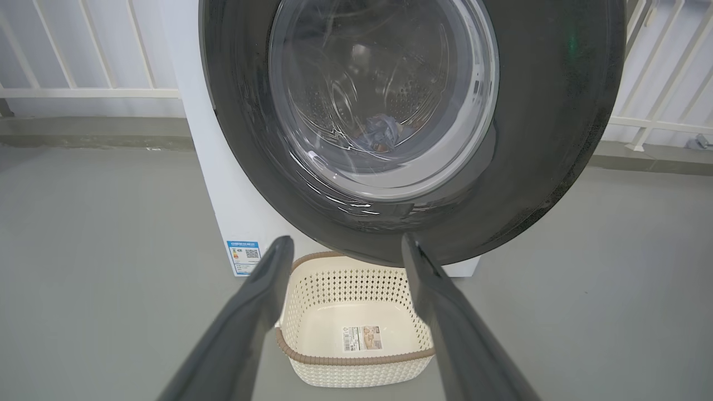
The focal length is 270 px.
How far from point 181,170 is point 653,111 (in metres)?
2.15

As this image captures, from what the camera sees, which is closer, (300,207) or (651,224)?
(300,207)

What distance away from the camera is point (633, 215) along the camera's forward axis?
36.06 inches

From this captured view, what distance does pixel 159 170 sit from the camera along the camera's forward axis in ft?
3.34

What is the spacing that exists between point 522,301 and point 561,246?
0.28m

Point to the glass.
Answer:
[381,130]

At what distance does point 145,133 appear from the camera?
1.11 metres

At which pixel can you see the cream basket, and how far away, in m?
(356, 362), 0.367 m

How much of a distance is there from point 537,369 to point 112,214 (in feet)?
3.73

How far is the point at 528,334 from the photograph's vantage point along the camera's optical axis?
0.54m

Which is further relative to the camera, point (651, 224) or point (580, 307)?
point (651, 224)

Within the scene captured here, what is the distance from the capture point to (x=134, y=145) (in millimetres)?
1126

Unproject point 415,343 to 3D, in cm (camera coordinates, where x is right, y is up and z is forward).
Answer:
(11.7, -28.2, 51.4)

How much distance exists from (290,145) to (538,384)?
1.951 ft

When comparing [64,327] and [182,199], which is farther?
[182,199]

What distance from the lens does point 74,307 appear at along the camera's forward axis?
552 mm

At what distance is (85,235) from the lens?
0.72m

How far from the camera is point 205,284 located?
618mm

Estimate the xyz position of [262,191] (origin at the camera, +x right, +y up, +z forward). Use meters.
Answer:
(-0.148, 0.006, 0.436)
